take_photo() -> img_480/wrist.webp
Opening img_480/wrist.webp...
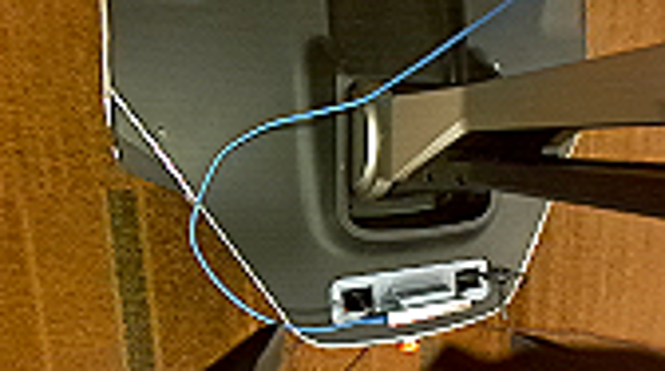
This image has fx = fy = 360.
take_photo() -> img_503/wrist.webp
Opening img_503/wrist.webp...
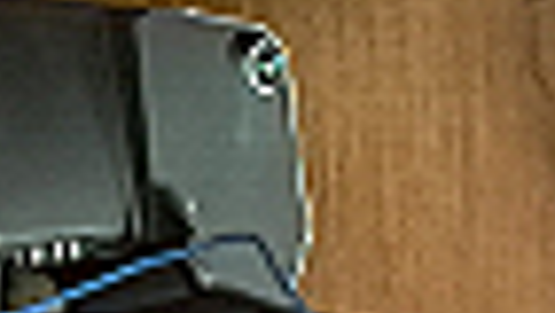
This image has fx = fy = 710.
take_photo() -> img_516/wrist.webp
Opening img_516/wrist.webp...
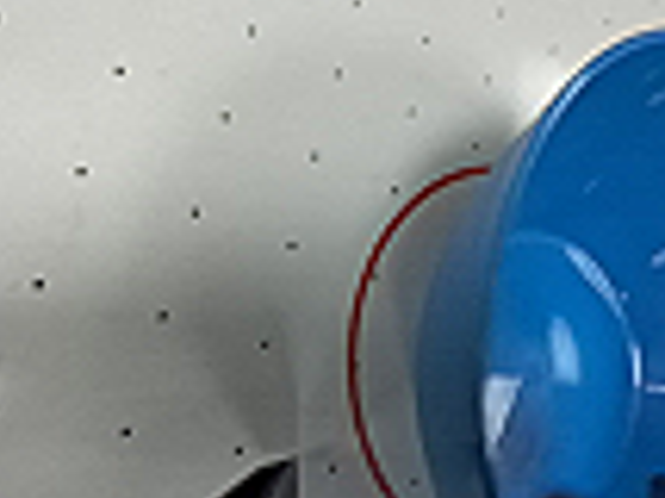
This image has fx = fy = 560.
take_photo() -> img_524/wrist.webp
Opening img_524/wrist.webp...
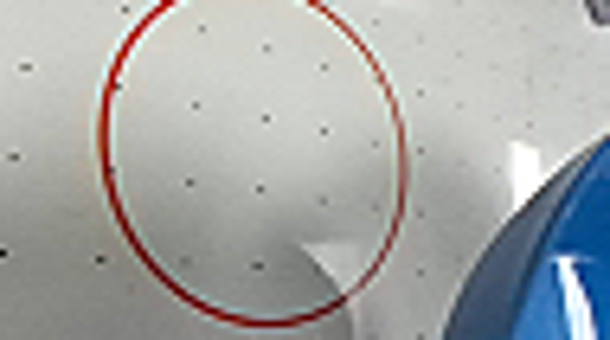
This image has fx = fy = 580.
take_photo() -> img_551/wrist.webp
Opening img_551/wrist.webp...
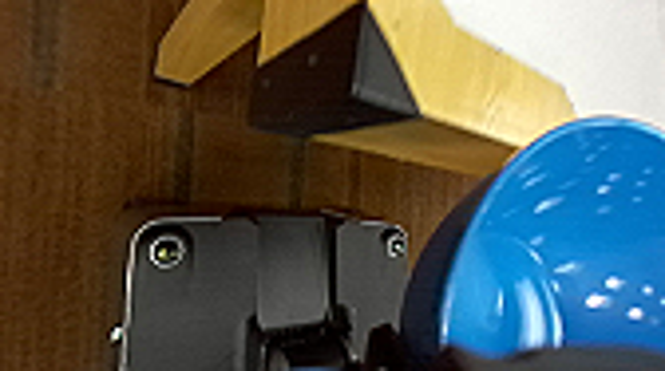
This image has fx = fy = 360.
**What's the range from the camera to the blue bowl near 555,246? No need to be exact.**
Close to 184 mm.

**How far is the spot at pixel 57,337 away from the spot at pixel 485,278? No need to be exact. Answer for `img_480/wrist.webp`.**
They're about 699 mm apart.

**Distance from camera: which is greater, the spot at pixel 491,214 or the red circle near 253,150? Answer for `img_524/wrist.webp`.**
The spot at pixel 491,214 is further.

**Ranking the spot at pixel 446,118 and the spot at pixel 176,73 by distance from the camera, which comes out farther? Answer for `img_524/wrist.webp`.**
Farther: the spot at pixel 446,118

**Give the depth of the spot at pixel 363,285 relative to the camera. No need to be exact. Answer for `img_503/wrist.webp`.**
It's about 1428 mm away.

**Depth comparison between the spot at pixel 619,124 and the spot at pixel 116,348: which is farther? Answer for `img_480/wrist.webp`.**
It would be the spot at pixel 116,348.

